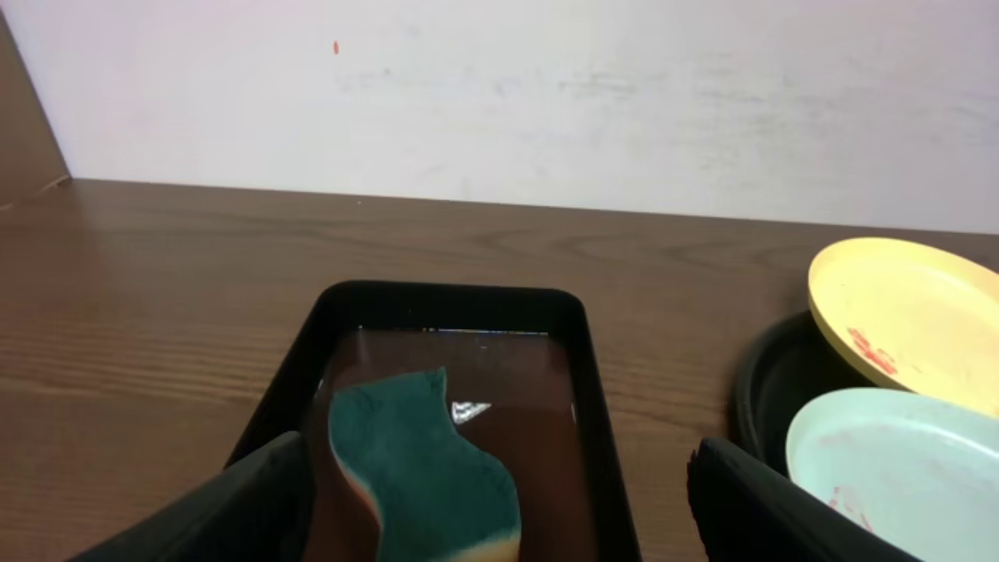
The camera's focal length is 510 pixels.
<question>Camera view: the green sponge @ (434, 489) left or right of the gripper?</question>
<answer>Left!</answer>
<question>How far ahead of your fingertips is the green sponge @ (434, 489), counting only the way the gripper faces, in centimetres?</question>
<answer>About 10.2 centimetres along the axis.</answer>
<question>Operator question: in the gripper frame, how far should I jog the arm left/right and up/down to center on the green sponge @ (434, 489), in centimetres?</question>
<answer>Move 3.2 centimetres to the left and 12.2 centimetres down.</answer>
